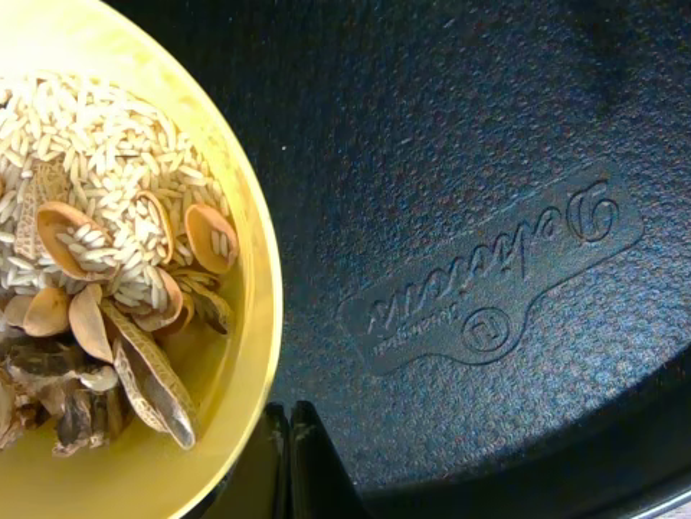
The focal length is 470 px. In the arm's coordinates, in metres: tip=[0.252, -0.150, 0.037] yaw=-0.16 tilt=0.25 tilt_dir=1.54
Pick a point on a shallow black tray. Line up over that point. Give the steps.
Shallow black tray: pixel (516, 137)
Spot straight below the gripper: (297, 345)
Error right in the image: about 0.057 m
Error up in the image: about 0.060 m
Image right, in the arm's axes = (cos(yaw), sin(yaw)) = (cos(-0.16), sin(-0.16)) = (0.987, -0.159)
Image up, in the arm's axes = (-sin(yaw), cos(yaw)) = (0.159, 0.987)
Move = error right * image right + error up * image up = 0.057 * (0.987, -0.159) + 0.060 * (0.159, 0.987) = (0.066, 0.050) m
New position = tip + move = (0.252, -0.150) + (0.066, 0.050) = (0.318, -0.100) m
Length of the move = sqrt(0.066^2 + 0.050^2) = 0.083 m
Lined up to begin with (within 0.02 m)? 0.083 >= 0.02, so no
